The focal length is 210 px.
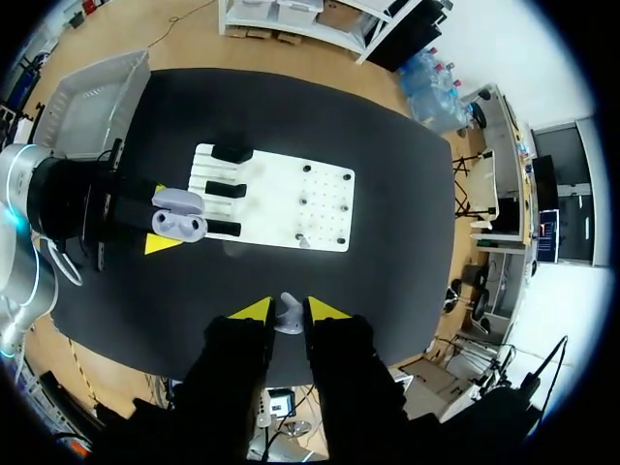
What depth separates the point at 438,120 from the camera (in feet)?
4.036

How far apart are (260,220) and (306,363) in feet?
1.038

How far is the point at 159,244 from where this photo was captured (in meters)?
0.152

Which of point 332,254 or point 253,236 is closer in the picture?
point 253,236

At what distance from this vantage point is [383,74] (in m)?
1.318

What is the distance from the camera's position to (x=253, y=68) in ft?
3.481

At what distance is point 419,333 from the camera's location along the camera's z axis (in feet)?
1.490

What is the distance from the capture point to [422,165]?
44.1cm

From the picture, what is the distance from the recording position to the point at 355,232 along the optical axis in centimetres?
38.8

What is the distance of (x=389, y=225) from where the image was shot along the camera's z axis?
1.346 feet

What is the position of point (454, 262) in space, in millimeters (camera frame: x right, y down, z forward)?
(1422, 326, 1435)

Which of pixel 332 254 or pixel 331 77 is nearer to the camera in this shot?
pixel 332 254

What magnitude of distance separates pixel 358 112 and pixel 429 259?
0.401 metres

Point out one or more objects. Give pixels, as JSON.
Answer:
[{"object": "small white earbud", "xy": [289, 317]}]

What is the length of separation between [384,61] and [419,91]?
16.57 inches

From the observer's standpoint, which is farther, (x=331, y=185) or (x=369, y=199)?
(x=369, y=199)

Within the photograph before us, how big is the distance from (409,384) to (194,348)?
1731mm

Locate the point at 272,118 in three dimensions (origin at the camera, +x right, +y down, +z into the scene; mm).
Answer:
(-47, -201, 345)
